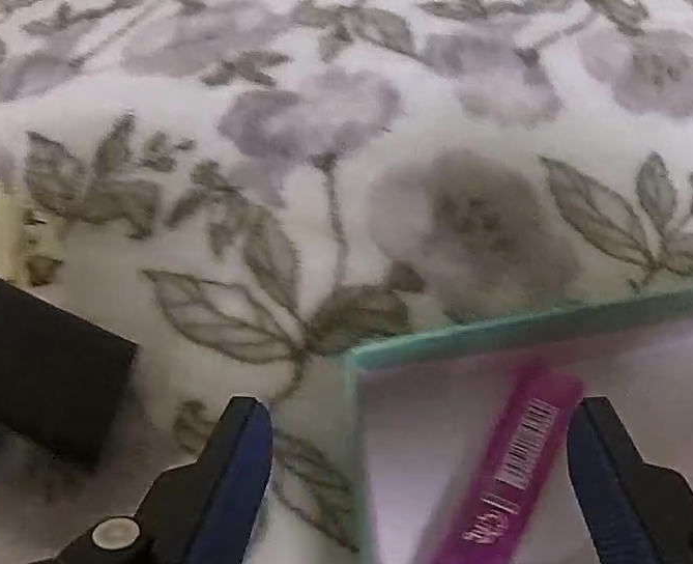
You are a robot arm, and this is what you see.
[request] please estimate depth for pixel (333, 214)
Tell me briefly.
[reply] Maybe 22.2 cm.
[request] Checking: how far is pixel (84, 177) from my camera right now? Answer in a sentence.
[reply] Its depth is about 23.7 cm.
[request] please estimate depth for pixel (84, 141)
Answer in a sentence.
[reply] It's roughly 24.5 cm from the lens.
